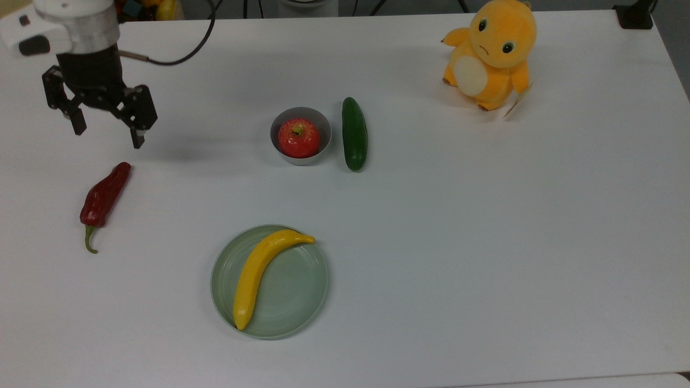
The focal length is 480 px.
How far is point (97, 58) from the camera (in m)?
0.60
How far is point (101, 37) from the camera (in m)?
0.58
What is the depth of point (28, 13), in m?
0.56
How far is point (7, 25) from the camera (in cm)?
55.6
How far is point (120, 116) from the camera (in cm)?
67.7
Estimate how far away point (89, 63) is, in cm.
60.3
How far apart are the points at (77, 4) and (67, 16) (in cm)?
2.0
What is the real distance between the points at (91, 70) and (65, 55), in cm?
3.2
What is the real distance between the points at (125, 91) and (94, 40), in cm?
9.1
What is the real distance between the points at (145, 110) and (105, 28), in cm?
12.3
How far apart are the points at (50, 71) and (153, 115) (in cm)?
14.1
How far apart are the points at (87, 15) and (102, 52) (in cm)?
7.6
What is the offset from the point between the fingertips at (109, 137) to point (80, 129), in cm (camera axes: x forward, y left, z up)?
-0.8, 4.1, 1.2
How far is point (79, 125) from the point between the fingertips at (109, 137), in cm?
4.5
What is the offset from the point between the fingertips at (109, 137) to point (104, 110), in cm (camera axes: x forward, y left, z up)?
-5.3, -1.9, 3.3
